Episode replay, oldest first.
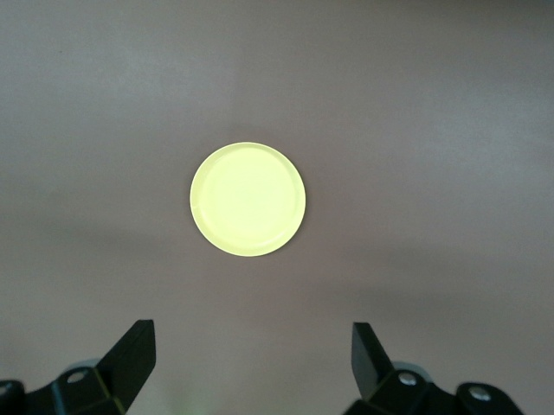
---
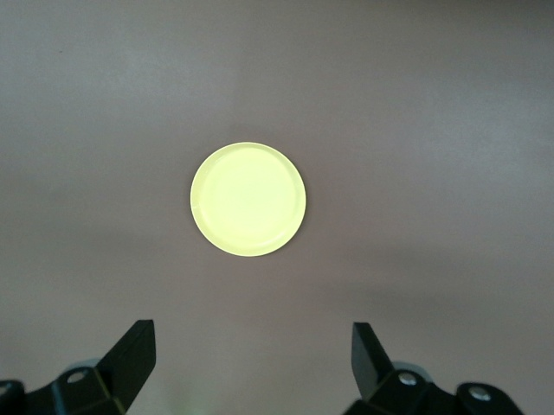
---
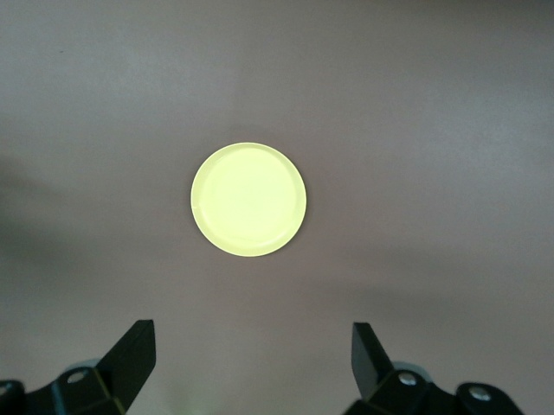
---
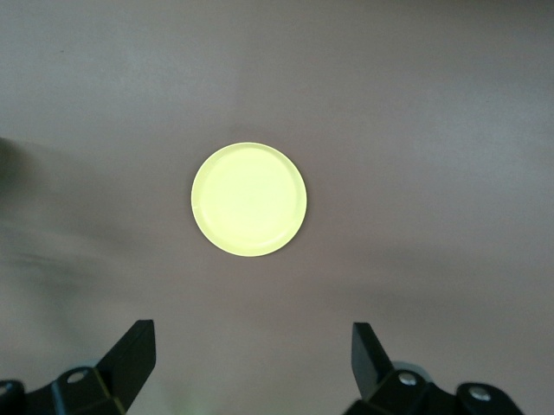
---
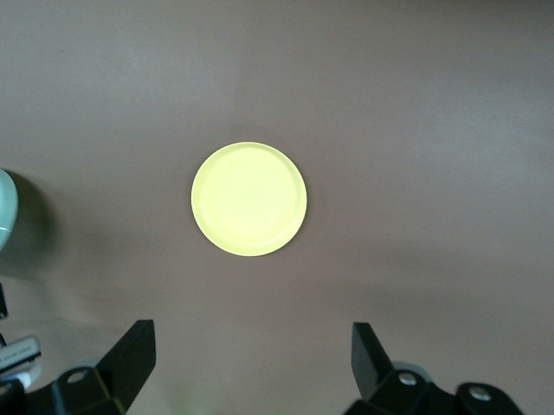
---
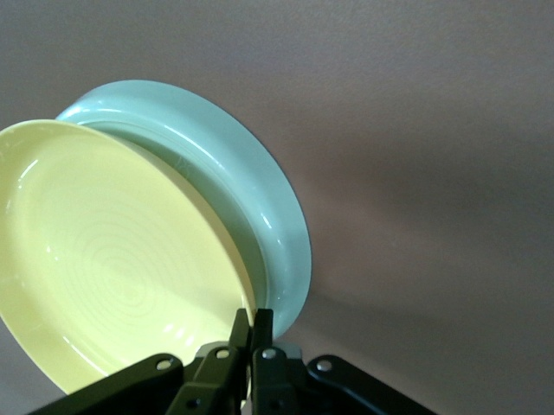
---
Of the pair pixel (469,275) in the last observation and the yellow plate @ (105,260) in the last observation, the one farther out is the yellow plate @ (105,260) in the last observation.
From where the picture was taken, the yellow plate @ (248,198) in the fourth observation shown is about 0.550 metres away.
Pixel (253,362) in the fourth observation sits 0.608 metres from the camera.
